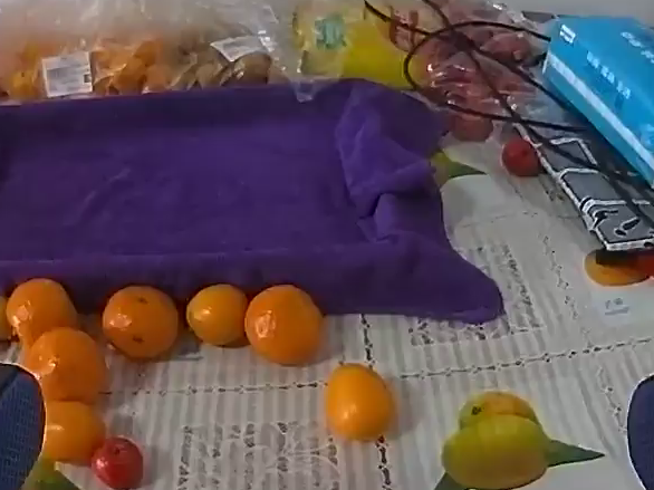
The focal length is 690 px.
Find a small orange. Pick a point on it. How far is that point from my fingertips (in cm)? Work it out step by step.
Where the fingertips would meet: pixel (344, 369), depth ≈ 12.9 cm
Small orange: pixel (282, 325), depth ≈ 34.6 cm
Ahead = object depth − fingertip depth = 34.6 − 12.9 = 21.7 cm
Right of the fingertips ≈ -3.0 cm
Down from the fingertips ≈ 3.8 cm
Straight-line distance = √(ahead² + right² + down²) = √(21.7² + (-3.0)² + 3.8²) = 22.2 cm
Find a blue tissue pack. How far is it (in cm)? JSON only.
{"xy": [617, 74], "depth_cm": 46.9}
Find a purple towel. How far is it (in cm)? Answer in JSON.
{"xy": [252, 189], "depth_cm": 48.2}
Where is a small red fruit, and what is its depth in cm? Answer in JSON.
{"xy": [115, 461], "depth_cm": 28.7}
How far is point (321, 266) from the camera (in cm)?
37.6
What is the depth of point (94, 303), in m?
0.376
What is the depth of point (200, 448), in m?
0.315
